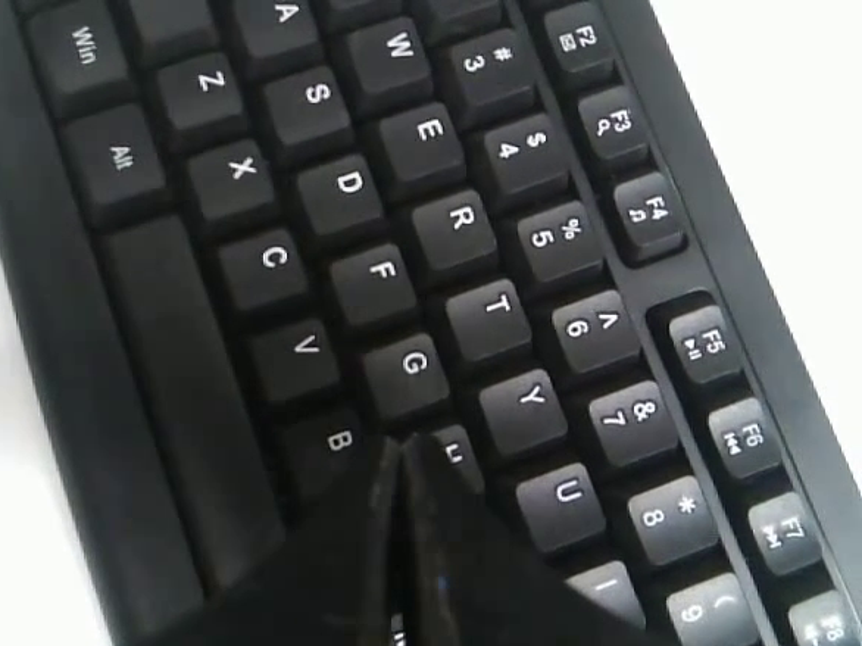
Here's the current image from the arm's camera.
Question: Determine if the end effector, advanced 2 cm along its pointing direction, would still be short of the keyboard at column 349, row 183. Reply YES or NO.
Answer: YES

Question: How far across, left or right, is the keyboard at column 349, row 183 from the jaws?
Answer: Left 0.9 cm

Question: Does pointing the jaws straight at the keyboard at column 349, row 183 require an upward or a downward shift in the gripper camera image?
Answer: Up

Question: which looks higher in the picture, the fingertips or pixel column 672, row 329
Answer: Pixel column 672, row 329

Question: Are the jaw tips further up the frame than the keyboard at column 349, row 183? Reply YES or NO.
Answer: NO

